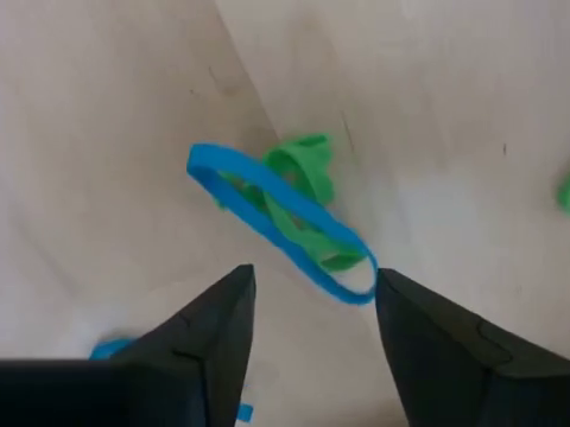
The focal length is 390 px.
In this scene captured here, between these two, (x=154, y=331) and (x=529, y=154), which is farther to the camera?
(x=529, y=154)

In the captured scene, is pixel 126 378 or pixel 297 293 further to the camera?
pixel 297 293

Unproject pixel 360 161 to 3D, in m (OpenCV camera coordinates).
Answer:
(0.025, -0.017, 0.126)

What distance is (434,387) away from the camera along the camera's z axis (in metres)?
0.076

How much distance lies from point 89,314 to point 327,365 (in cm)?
10.2

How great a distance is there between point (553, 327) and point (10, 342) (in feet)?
0.749

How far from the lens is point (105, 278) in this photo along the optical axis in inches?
5.85

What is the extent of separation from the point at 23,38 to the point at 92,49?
0.020 m

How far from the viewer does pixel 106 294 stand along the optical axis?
15.2 cm

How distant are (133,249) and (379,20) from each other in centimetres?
11.3

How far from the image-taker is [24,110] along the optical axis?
0.398 ft

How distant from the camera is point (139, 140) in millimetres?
125

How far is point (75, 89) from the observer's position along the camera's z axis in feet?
0.388

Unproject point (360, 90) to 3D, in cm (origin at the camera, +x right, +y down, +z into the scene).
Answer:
(2.3, -3.7, 11.7)

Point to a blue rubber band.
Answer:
(282,225)

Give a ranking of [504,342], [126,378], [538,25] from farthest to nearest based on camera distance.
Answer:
[538,25], [504,342], [126,378]

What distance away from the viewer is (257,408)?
7.01 inches

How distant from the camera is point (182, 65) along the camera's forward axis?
0.115 meters
